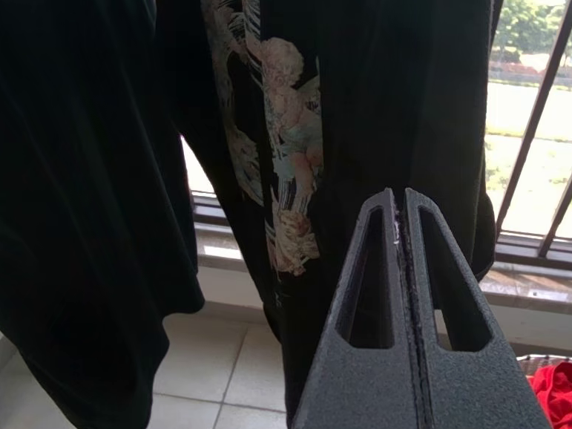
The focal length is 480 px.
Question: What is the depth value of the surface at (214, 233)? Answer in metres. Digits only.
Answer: 1.314

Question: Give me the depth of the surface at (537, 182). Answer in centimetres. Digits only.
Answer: 103.0

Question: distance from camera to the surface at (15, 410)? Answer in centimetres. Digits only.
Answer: 128.7

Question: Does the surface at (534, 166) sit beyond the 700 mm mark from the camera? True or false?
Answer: true

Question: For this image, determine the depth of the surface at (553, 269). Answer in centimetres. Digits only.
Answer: 112.7

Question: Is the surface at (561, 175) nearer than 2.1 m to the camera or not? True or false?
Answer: true

